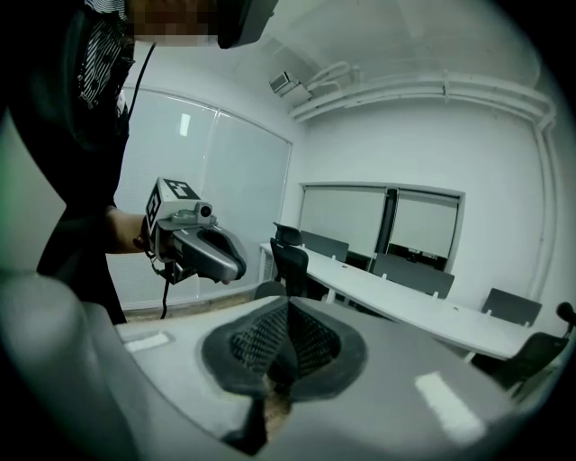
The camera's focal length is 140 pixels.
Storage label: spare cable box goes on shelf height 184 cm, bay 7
Q1. How far does the camera sit from the black office chair near (290, 262)?
A1. 1.21 meters

Q2. What is the depth value of point (299, 286)?
A2. 1.29 meters

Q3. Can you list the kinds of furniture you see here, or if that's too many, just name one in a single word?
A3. Desk

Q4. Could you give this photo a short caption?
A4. A person holds a gripper device with printed markers in a white office.

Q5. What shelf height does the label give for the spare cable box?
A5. 184 cm

Q6. Of the two, point (361, 137) and point (221, 127), which is closest to the camera?
A6. point (221, 127)

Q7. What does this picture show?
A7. A wide, fisheye view of a white room with a long white desk, dark chairs and a person in dark clothing holding a gripper device, with dark gripper fingers in the foreground.

Q8. Can you tell how far point (281, 245) is from the camera?
A8. 1.22 meters

